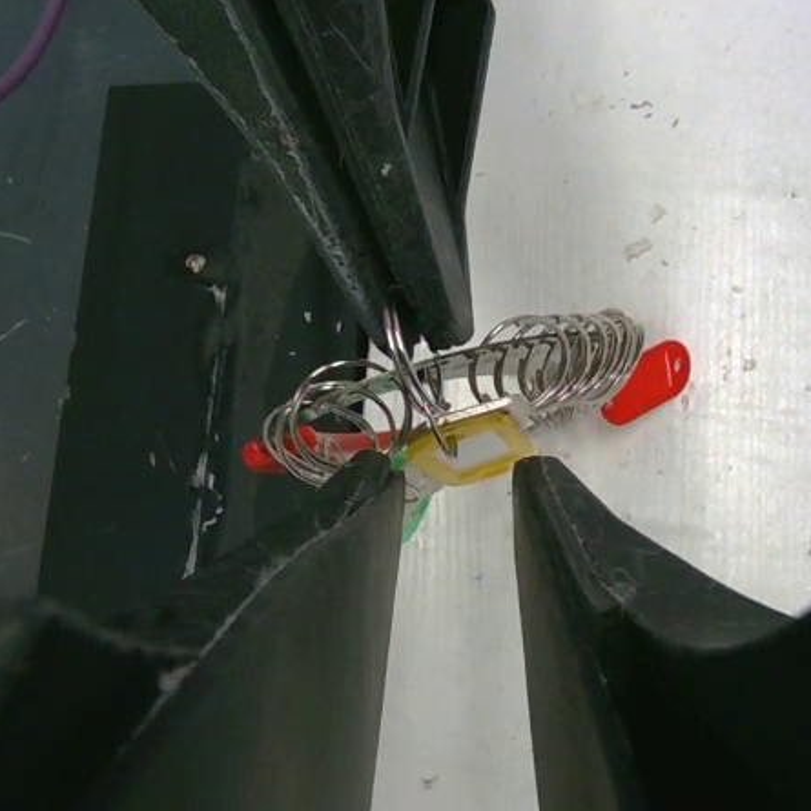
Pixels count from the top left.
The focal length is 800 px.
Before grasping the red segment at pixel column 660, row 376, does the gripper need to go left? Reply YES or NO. NO
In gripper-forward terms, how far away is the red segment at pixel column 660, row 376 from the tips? 0.113 m more.
